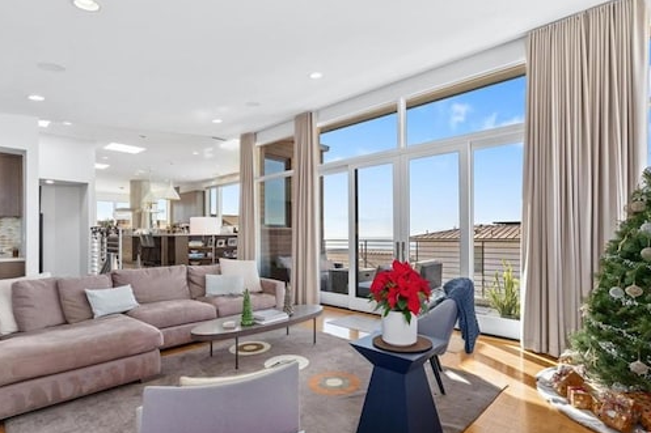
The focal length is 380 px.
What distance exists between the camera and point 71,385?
101 inches

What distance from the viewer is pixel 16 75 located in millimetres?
4151

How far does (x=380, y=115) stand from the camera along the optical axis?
213 inches

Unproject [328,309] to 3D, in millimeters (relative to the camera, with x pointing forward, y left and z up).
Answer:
(5699, -41, -1431)

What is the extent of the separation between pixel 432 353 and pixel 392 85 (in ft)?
12.6

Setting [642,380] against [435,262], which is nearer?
[642,380]

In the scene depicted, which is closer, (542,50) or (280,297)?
(542,50)

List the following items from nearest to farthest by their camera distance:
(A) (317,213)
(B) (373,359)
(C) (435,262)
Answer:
(B) (373,359), (C) (435,262), (A) (317,213)

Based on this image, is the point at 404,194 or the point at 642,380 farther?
the point at 404,194

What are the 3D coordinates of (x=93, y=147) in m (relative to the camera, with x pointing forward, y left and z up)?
(7.41, 4.49, 1.33)

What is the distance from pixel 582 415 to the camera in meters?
2.38

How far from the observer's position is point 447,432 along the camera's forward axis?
220cm

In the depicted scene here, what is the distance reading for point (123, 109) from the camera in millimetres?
5372

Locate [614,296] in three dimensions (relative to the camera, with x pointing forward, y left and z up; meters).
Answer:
(2.46, -1.91, -0.53)

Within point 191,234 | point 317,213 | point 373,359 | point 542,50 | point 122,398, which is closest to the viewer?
point 373,359

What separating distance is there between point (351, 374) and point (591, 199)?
8.27 ft

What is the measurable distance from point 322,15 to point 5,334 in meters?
3.67

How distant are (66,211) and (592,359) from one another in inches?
339

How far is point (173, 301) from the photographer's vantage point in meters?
4.14

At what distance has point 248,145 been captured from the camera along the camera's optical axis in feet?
23.3

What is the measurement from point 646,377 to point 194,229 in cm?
724

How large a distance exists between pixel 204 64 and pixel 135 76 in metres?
0.87

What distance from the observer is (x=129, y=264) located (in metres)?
9.04
